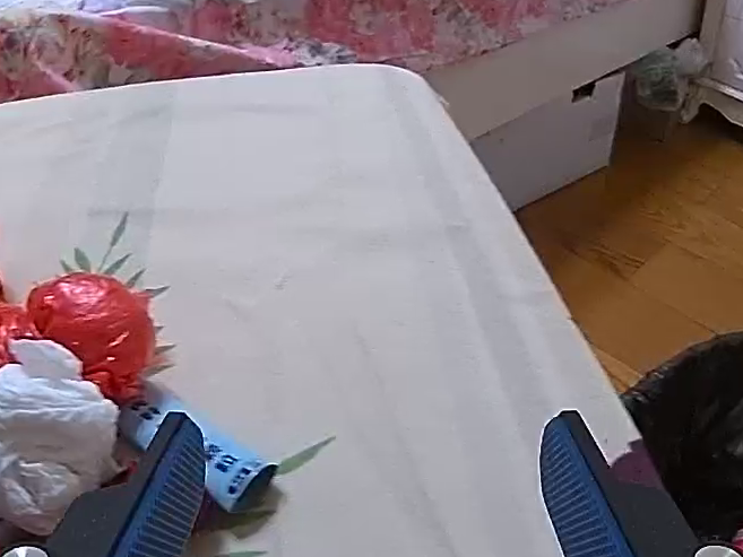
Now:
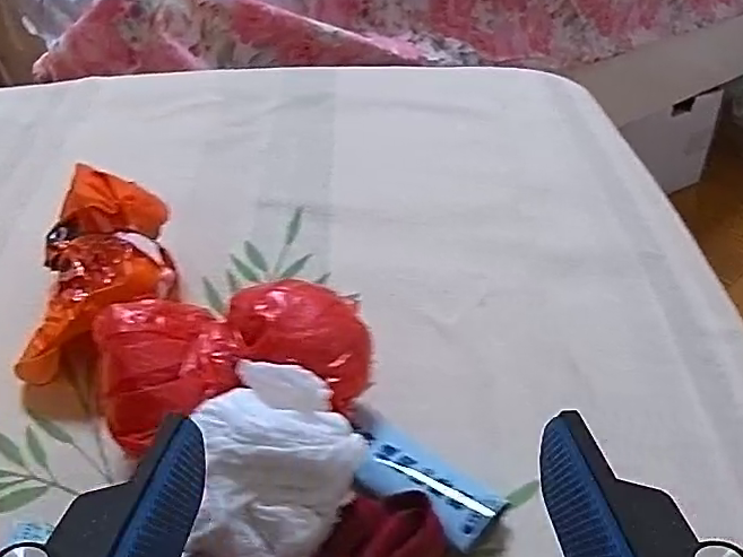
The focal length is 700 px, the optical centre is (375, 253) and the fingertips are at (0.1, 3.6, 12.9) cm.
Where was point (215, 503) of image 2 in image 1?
out of view
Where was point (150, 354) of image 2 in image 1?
out of view
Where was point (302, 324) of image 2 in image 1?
[83, 310]
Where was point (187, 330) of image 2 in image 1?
out of view
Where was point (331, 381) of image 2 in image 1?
[106, 358]
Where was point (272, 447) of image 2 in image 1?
[26, 411]
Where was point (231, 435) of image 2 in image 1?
out of view
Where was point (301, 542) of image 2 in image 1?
[58, 496]
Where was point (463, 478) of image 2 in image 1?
[237, 445]
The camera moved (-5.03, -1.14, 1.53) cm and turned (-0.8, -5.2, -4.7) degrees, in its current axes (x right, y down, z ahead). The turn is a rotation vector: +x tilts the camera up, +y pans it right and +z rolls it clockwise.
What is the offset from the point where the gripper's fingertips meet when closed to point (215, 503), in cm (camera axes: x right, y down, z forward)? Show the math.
In image 1: out of view, so can't triangulate
Depth ≈ 13.9 cm
Right of the camera ≈ -3.4 cm
Down from the camera ≈ 5.3 cm
From the fingertips = (right, down, depth) − fingertips = (-3.4, 5.3, 13.9) − (0.1, 3.6, 12.9) = (-3.5, 1.7, 1.0) cm
Between the fingers? no
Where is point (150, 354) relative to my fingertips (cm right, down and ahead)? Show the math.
In image 1: out of view, so can't triangulate
Depth ≈ 17.0 cm
Right of the camera ≈ -5.7 cm
Down from the camera ≈ 2.6 cm
From the fingertips = (right, down, depth) − fingertips = (-5.7, 2.6, 17.0) − (0.1, 3.6, 12.9) = (-5.8, -1.0, 4.1) cm
Between the fingers? no
